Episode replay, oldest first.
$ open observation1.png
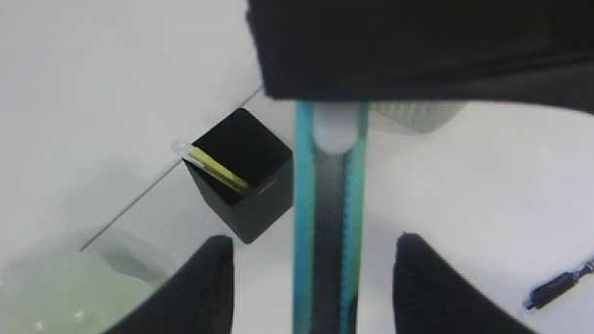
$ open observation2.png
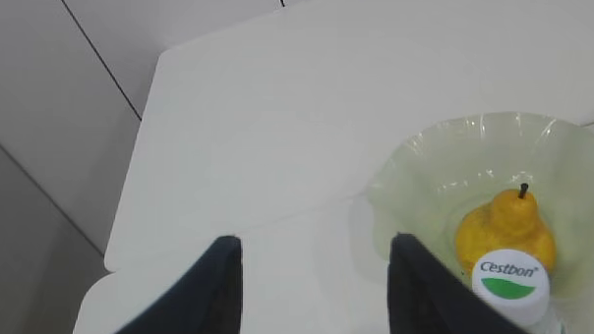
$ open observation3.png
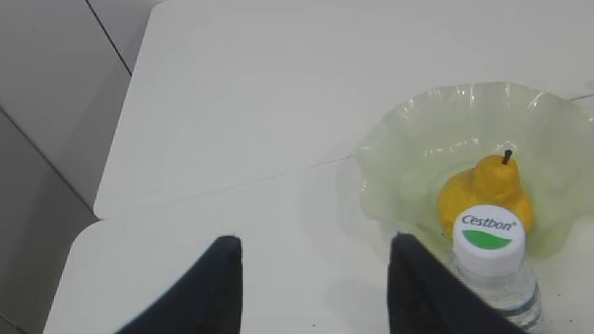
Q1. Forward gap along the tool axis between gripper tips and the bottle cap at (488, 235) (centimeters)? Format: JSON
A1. {"answer_cm": 9.6}

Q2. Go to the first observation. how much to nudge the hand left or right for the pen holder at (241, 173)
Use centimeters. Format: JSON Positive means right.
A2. {"right_cm": -7.5}

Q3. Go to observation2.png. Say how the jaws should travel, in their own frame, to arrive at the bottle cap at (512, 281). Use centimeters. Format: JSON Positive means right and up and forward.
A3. {"right_cm": 8.8, "up_cm": -6.1, "forward_cm": 7.7}

